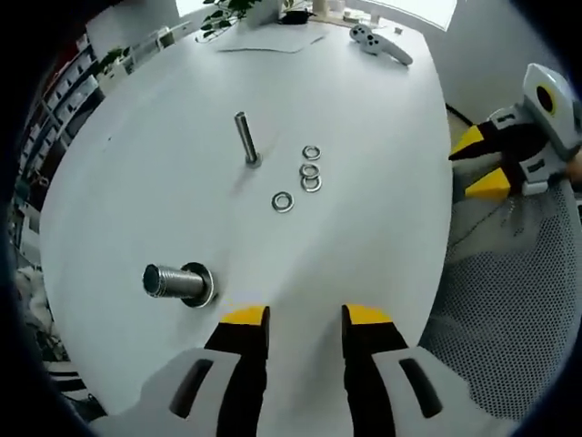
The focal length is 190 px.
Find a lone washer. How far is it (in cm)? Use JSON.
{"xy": [283, 200], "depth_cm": 17.1}
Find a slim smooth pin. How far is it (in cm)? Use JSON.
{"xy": [244, 138], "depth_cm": 14.7}
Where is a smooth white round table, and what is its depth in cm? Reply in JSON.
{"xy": [364, 117], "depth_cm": 21.1}
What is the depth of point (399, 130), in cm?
20.6
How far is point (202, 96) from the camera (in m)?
0.23
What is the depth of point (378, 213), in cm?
16.7
